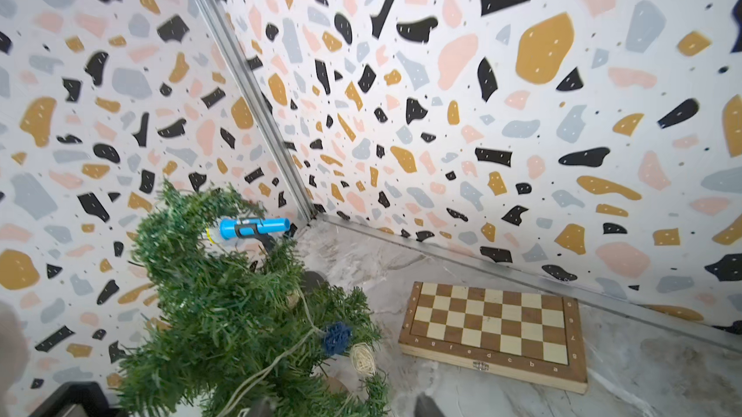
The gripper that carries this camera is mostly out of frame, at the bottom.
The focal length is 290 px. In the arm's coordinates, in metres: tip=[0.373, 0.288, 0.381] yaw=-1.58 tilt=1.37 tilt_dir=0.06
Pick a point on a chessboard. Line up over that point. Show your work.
Chessboard: pixel (511, 333)
Where the gripper would land: below the picture
Error right in the picture ≈ 0.149 m
Error up in the picture ≈ 0.216 m
Picture right, in the arm's axes = (cos(yaw), sin(yaw)) = (cos(-1.58), sin(-1.58)) = (-0.009, -1.000)
Picture up, in the arm's axes = (-sin(yaw), cos(yaw)) = (1.000, -0.009)
Move = error right × picture right + error up × picture up = 0.149 × (-0.009, -1.000) + 0.216 × (1.000, -0.009) = (0.215, -0.151) m
Goal = tip + move = (0.373, 0.288) + (0.215, -0.151) = (0.588, 0.137) m
Distance to move = √(0.215² + (-0.151)²) = 0.263 m
Lined up to begin with (within 0.02 m)? 0.263 ≥ 0.02, so no
